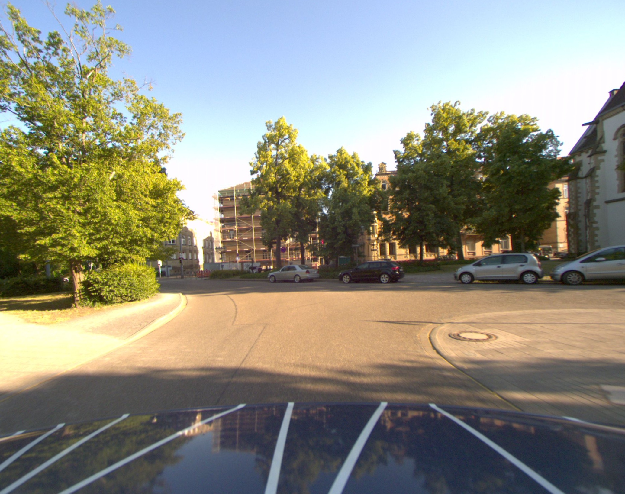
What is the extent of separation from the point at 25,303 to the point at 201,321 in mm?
14234

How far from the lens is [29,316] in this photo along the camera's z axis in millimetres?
9919

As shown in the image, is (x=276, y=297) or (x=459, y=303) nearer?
(x=459, y=303)

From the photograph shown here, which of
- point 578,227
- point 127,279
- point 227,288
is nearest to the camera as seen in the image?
point 127,279

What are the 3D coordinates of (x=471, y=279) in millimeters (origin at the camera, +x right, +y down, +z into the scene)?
(7899, 1687, 14466)

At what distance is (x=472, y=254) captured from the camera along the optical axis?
52.0m

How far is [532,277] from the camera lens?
1315 centimetres

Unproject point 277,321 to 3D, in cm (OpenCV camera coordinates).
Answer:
(-106, 215, 777)

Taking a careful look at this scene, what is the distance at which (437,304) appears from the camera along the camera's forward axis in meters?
9.78

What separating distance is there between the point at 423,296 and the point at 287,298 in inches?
224

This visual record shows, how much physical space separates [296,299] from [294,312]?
3030 mm

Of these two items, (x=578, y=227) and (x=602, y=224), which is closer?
(x=602, y=224)

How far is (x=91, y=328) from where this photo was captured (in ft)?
24.5

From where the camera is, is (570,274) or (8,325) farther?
(570,274)

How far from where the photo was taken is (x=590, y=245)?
84.6 ft

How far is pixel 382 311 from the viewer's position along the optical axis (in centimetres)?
885

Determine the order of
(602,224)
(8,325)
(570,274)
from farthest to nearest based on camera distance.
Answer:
(602,224)
(570,274)
(8,325)

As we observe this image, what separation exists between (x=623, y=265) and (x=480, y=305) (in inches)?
266

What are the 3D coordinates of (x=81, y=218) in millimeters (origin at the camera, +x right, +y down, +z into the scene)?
(-7956, -987, 8918)

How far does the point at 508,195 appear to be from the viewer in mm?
17351

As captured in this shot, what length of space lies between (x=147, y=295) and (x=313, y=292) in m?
7.99

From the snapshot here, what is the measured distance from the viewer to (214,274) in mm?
33477

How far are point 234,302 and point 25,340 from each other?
6.82m
